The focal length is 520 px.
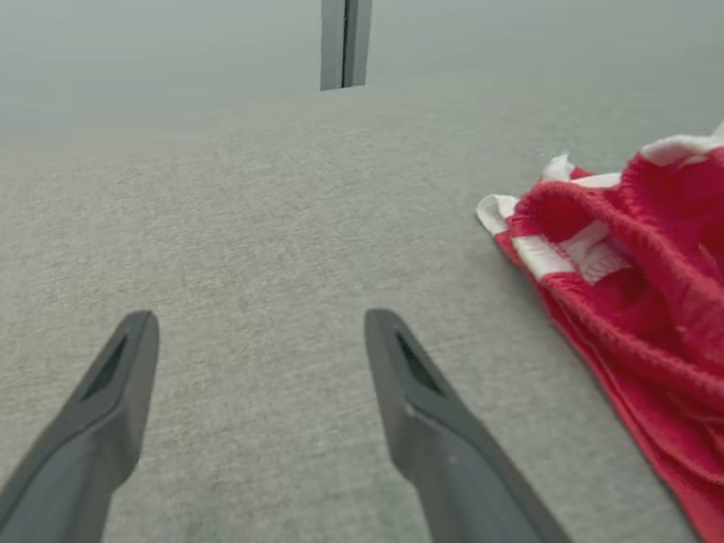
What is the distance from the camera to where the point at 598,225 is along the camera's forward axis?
0.184m

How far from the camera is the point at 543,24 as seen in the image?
749mm

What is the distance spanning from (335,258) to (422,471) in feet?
0.447

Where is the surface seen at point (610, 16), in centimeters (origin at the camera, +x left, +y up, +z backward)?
(-34.5, 35.8, -78.1)

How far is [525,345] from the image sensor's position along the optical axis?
18.4cm

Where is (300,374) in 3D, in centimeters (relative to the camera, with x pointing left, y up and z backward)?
(1.9, -3.3, -16.6)

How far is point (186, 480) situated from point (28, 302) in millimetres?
100

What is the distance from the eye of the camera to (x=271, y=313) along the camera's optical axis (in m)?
0.185

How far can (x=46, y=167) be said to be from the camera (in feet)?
0.888

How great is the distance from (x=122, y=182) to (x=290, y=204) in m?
0.093

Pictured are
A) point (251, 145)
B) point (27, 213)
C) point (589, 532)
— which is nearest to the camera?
point (589, 532)

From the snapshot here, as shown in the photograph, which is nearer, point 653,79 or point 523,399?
point 523,399

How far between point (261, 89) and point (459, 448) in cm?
62.2

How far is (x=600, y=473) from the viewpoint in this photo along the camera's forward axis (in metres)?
0.154

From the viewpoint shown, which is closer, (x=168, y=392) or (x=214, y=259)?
(x=168, y=392)

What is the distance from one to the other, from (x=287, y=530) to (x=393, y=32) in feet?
2.149

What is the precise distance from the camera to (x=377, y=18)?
2.141 ft

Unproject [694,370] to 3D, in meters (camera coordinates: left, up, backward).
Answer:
(-0.087, -0.026, -0.154)

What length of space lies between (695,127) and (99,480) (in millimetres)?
371

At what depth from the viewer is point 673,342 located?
0.552 ft

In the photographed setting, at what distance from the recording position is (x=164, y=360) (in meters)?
0.166

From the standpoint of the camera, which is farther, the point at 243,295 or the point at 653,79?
the point at 653,79

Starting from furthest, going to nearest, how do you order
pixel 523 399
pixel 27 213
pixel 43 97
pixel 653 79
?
pixel 43 97, pixel 653 79, pixel 27 213, pixel 523 399
